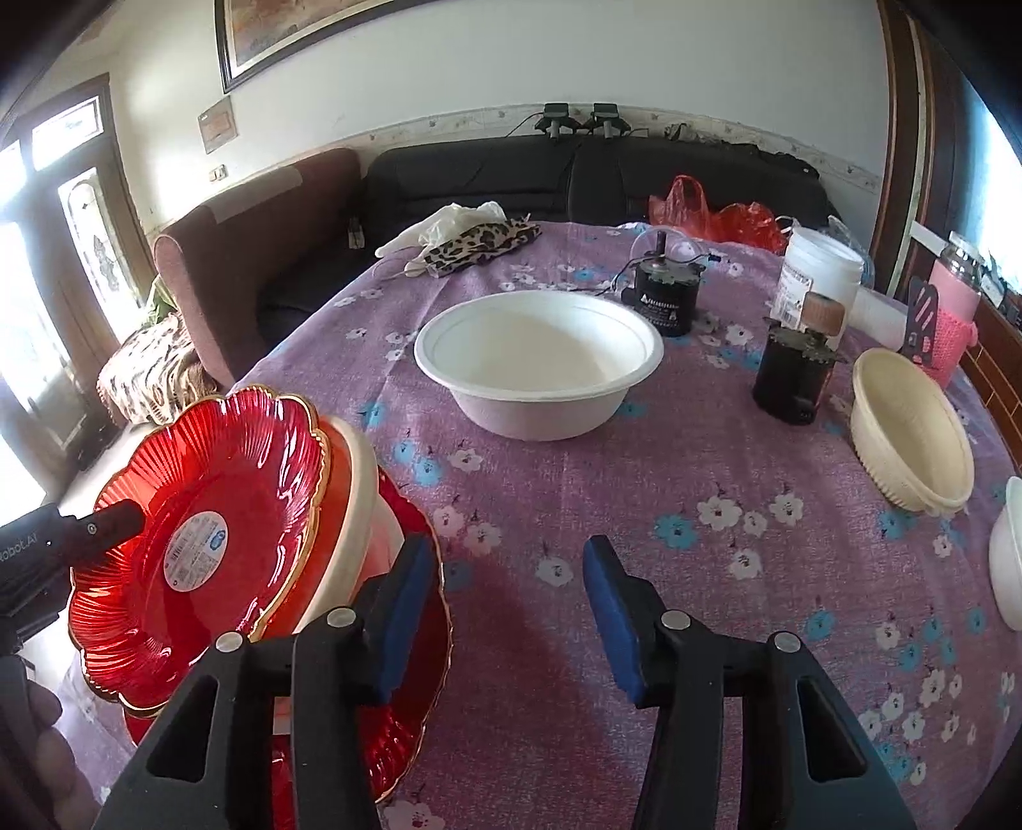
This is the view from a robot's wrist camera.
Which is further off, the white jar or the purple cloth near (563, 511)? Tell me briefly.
The white jar is farther.
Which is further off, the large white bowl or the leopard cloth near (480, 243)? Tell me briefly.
The leopard cloth is farther.
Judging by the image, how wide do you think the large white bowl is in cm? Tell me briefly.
About 12.9 cm.
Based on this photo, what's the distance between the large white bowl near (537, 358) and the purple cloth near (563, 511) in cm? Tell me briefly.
Straight line: 12.5 cm.
